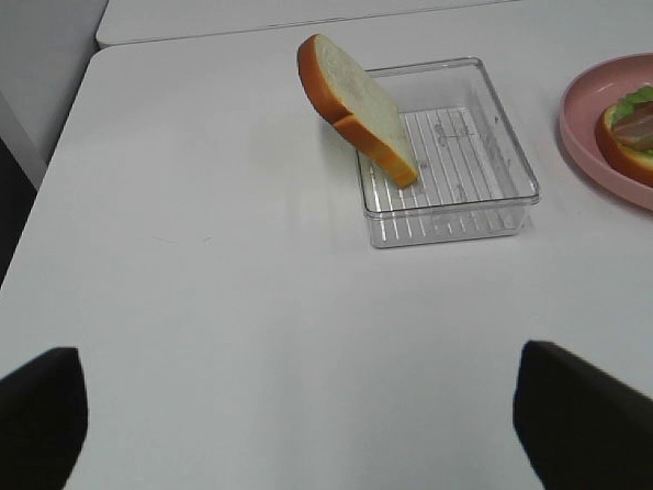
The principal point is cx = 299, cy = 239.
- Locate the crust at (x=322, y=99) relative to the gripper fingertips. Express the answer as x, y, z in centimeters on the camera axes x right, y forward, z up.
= [1.7, 29.8, 14.0]
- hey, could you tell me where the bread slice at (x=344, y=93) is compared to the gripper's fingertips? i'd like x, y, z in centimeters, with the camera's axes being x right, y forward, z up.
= [3.5, 31.2, 14.8]
